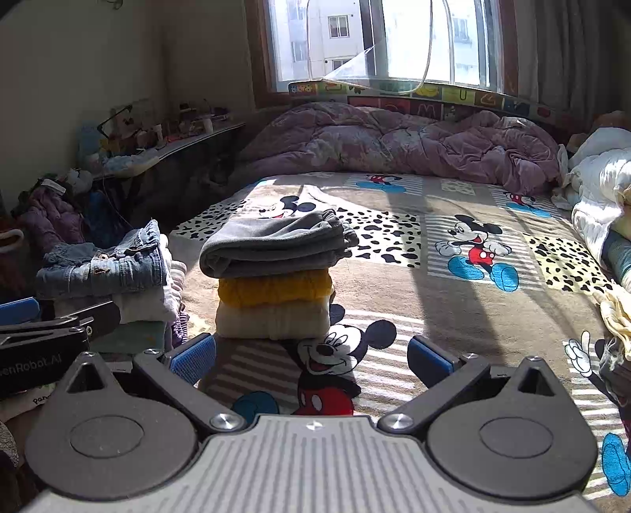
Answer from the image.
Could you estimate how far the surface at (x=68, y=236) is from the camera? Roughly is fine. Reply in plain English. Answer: In this image, the depth of the surface at (x=68, y=236) is roughly 76 cm.
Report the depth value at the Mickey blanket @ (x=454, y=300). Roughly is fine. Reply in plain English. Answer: The range from the camera to the Mickey blanket @ (x=454, y=300) is 53 cm.
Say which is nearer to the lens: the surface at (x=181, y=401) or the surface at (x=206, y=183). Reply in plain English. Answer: The surface at (x=181, y=401) and the surface at (x=206, y=183) differ in depth, and the closer of them is the surface at (x=181, y=401).
